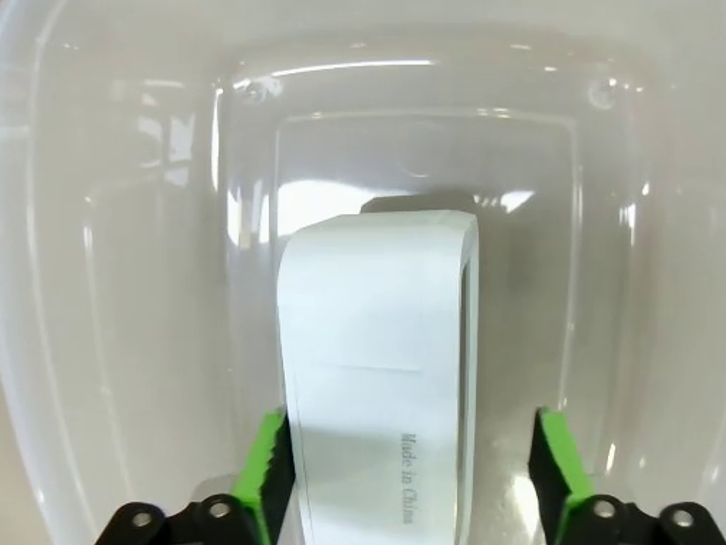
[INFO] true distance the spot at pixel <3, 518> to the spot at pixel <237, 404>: 281 millimeters
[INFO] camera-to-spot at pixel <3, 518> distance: 313 millimeters
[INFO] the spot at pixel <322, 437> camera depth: 127 millimeters
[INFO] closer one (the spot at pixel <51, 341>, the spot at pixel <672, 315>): the spot at pixel <672, 315>
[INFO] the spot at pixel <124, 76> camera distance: 207 millimeters
